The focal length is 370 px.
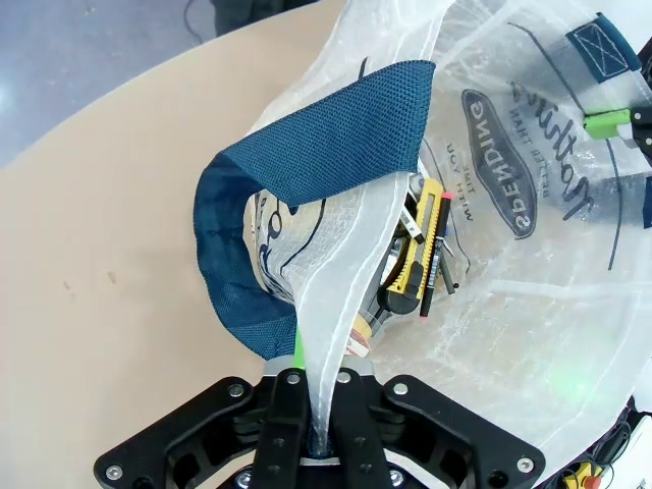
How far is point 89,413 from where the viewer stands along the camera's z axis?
0.323 meters

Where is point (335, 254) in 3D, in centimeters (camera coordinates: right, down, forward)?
(0.3, 0.2, 12.8)

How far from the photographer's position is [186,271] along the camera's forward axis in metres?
0.355

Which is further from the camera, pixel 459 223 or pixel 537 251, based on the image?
pixel 459 223

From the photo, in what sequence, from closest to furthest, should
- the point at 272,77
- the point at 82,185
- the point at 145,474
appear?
the point at 145,474 < the point at 82,185 < the point at 272,77

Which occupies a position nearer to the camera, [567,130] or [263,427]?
[263,427]

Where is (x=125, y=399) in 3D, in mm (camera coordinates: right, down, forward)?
(-216, 162, 334)

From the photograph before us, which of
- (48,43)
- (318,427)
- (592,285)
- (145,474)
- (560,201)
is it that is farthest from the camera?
(48,43)

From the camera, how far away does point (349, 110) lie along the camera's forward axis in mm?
115

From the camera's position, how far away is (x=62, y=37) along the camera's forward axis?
1077 mm

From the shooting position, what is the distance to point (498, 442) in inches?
3.11

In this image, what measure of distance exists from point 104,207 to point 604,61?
435mm

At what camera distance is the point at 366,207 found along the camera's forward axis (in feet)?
0.410

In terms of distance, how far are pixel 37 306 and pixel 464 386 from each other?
1.392ft

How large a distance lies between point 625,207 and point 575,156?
0.051 metres

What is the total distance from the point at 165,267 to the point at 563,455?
0.363 metres

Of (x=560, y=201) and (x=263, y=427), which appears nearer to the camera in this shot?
(x=263, y=427)

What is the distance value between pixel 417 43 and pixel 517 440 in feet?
0.402

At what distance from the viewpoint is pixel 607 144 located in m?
0.178

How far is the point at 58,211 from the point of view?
0.325 metres

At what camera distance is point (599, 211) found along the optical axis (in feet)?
0.650

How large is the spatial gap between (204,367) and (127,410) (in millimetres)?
105

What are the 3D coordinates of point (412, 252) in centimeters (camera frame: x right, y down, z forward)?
(8.1, 0.2, 34.1)
